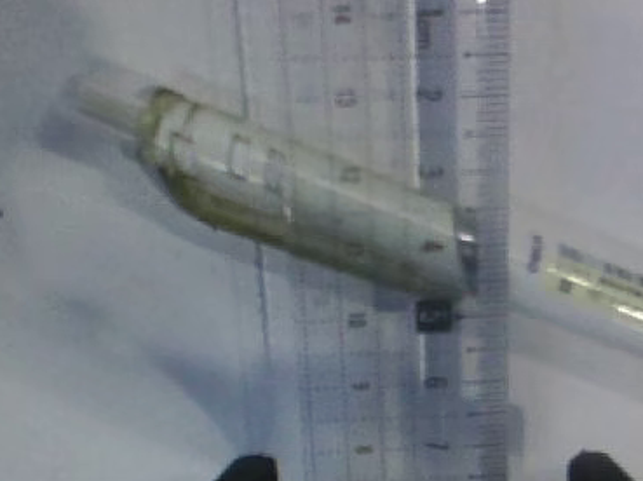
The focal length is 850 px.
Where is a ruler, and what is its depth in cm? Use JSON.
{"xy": [373, 13], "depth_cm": 11.5}
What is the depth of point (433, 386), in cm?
13.1
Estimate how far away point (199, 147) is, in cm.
11.4
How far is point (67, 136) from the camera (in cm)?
11.8
